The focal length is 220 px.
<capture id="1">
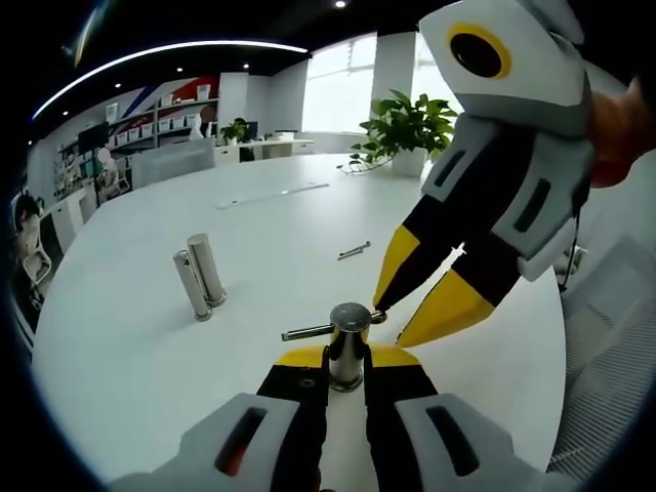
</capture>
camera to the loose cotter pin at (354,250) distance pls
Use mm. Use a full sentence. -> The z-distance from the camera to the loose cotter pin at (354,250) is 273 mm.
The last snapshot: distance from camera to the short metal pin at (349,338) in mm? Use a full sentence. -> Measured from the camera, the short metal pin at (349,338) is 97 mm away.
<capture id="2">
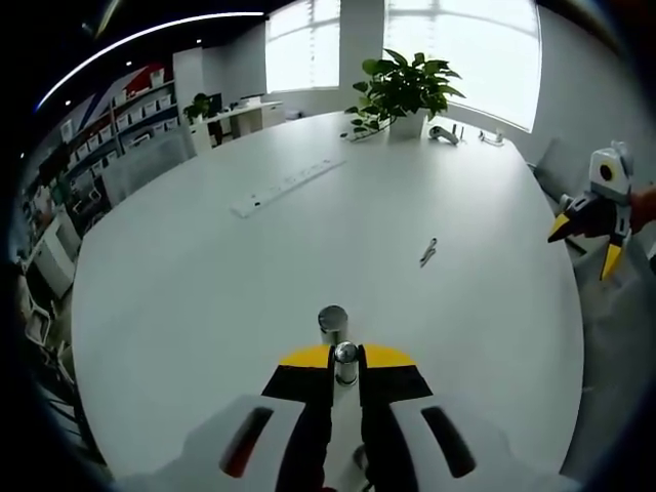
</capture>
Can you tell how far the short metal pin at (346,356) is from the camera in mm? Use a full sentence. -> The short metal pin at (346,356) lies at roughly 109 mm from the camera.
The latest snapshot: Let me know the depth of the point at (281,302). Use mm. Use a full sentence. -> The range from the camera to the point at (281,302) is 217 mm.
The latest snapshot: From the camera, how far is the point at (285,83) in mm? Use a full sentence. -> From the lens, the point at (285,83) is about 2797 mm away.
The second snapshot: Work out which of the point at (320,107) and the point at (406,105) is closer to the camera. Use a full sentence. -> Of the point at (320,107) and the point at (406,105), nearest the camera position is the point at (406,105).
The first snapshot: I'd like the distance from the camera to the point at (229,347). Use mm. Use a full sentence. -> The range from the camera to the point at (229,347) is 137 mm.
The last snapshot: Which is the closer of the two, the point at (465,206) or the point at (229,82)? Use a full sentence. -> Between the point at (465,206) and the point at (229,82), the one closer to the camera is the point at (465,206).
